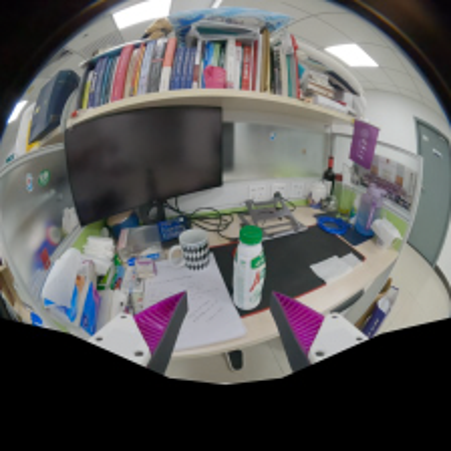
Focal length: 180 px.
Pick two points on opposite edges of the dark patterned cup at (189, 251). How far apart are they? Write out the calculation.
True span ≈ 11.0 cm
Opposite edges: (189, 230), (189, 268)
Span in pixels = 268 - 230 = 38 px
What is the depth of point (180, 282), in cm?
44.5
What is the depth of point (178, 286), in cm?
43.1
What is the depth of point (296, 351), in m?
0.070
